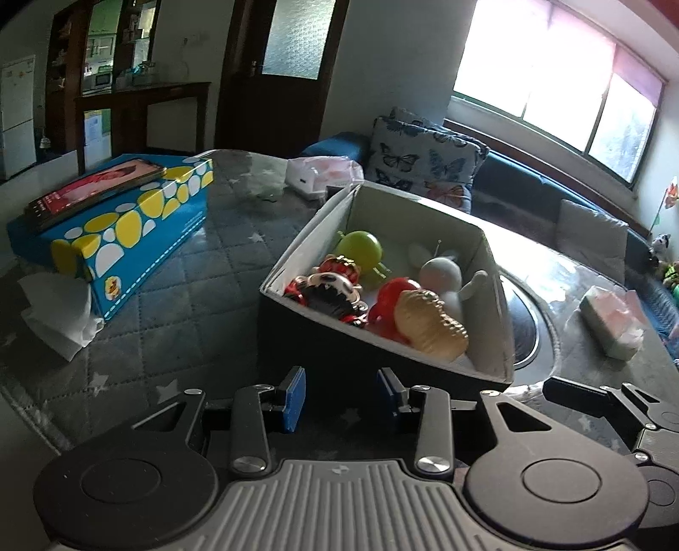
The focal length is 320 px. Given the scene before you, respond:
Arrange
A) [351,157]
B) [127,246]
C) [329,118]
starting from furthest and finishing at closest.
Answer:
1. [329,118]
2. [351,157]
3. [127,246]

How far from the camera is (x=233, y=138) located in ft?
7.253

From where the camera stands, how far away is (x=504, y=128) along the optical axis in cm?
208.8

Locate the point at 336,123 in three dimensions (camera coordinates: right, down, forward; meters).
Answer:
(-0.062, -1.124, 1.872)

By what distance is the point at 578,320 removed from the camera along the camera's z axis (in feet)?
1.365

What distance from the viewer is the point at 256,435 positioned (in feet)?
0.233

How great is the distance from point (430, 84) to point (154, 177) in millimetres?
1944

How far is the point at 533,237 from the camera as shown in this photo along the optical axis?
1.694 meters

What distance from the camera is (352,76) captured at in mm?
1671

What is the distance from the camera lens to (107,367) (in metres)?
0.198

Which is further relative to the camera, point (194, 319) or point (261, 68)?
point (261, 68)

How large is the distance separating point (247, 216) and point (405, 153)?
1.368 meters

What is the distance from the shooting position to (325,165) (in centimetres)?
49.5

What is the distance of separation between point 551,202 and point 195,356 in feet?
7.077

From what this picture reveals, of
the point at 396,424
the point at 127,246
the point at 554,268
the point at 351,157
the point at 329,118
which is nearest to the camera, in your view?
the point at 396,424

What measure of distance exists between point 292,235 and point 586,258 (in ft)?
6.517

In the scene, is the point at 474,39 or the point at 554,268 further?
the point at 474,39

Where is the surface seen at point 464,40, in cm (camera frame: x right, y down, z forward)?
(74.6, -158.8, 138.2)

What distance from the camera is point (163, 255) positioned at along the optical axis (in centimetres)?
30.5

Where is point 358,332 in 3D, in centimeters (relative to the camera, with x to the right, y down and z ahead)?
(0.8, 2.5, 19.5)

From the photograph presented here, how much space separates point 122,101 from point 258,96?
104.4 centimetres

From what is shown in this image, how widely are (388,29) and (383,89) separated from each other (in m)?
0.440

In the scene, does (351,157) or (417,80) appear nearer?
(351,157)
